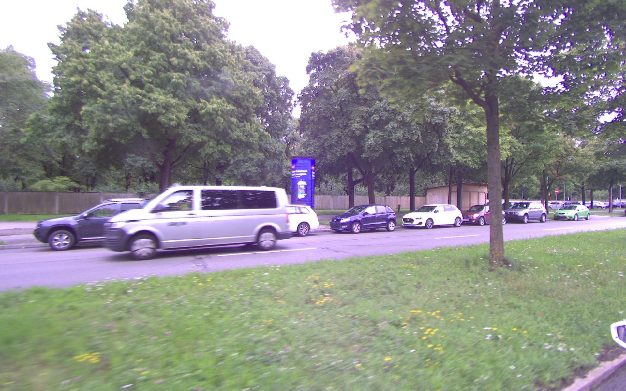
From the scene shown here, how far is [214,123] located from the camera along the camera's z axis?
55.6 ft

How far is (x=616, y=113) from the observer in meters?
10.3

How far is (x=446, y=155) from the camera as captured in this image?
20.4m

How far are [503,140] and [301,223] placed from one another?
20660mm

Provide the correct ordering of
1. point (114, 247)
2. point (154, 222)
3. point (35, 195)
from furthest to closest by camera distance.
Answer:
point (35, 195), point (114, 247), point (154, 222)

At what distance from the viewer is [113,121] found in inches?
559

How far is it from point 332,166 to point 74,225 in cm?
1780

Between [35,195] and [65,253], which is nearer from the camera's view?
[65,253]

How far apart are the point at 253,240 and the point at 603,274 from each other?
805 centimetres

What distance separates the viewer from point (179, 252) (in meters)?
8.63

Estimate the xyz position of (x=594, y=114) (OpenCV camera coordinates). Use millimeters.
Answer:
(8799, -2535, 10124)

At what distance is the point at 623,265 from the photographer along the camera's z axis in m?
5.98

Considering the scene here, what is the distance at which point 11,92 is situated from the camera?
1867 cm

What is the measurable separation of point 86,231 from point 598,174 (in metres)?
54.6

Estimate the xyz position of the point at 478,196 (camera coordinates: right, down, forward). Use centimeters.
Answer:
(2434, -18, 4802)

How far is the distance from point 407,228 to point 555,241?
809 cm

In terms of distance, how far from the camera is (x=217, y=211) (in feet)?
30.3

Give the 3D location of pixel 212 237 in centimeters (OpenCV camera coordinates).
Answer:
(-293, 109, 914)

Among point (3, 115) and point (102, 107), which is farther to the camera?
point (3, 115)

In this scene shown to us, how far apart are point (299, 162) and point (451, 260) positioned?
43.1 ft

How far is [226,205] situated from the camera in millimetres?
9390

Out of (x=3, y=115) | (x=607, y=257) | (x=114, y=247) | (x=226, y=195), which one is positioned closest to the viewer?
(x=607, y=257)

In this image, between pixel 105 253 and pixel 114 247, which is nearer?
pixel 105 253
